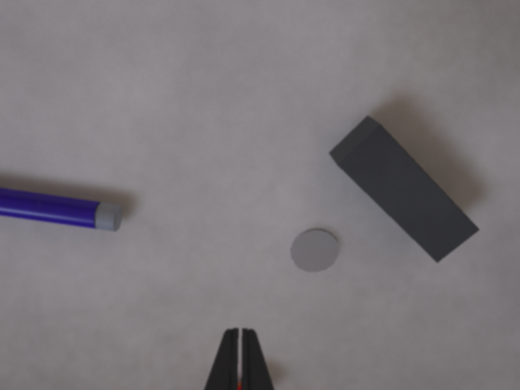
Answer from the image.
**Question:** Distance, please: fingertips to the coin at 314,250.
A: 0.043 m B: 0.095 m C: 0.064 m D: 0.029 m
**Answer:** B

**Question:** What is the lateral distance, with direction, from the gripper tips to the marker at 19,204?
A: 0.097 m right B: 0.097 m left
**Answer:** B

**Question:** Should the hand be moved left or right to match up with the surface at 504,350?
A: right B: left
**Answer:** A

